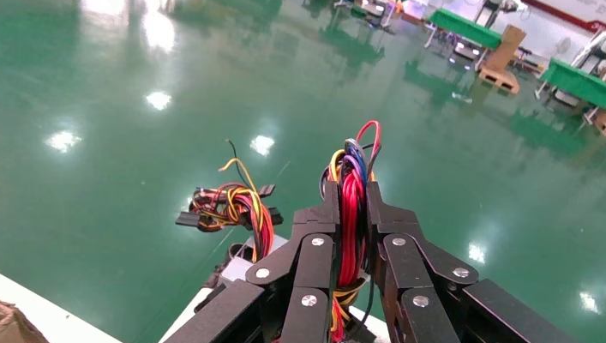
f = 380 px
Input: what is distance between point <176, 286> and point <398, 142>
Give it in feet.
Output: About 6.6 ft.
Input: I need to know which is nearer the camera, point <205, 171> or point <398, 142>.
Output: Point <205, 171>.
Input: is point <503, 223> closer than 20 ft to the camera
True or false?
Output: True.
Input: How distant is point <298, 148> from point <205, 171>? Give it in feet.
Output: About 2.2 ft.
